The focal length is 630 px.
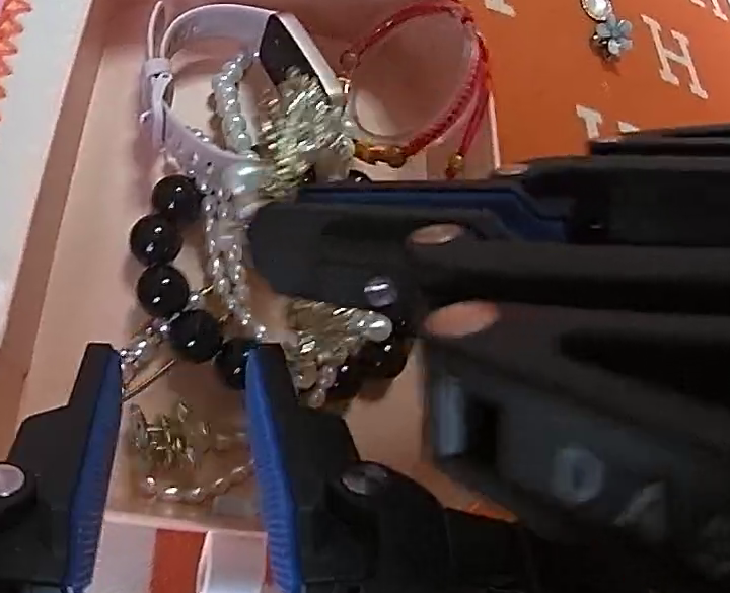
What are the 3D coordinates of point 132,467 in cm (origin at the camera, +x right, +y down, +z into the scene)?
(-6.5, 5.2, 16.9)

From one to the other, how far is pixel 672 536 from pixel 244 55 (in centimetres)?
20.1

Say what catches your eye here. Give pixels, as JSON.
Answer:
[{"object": "white watch band", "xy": [204, 31]}, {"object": "red cord bracelet", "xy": [437, 31]}, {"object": "black bead bracelet", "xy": [163, 285]}]

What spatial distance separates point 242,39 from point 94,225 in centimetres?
8.3

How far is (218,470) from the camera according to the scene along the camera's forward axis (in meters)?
0.18

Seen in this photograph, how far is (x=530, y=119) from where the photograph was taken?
10.40 inches

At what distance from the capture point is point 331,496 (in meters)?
0.08

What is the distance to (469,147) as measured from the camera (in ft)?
0.65

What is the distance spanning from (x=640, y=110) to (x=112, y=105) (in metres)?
0.26

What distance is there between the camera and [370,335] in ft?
0.62

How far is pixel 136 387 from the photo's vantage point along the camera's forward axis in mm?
175

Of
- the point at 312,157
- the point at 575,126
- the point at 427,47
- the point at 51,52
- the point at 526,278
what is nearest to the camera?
the point at 526,278

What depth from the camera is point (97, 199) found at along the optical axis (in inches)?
7.19

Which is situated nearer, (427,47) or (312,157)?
(312,157)

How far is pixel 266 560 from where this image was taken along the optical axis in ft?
0.49

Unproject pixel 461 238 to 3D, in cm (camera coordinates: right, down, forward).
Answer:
(1.4, -0.8, 8.8)
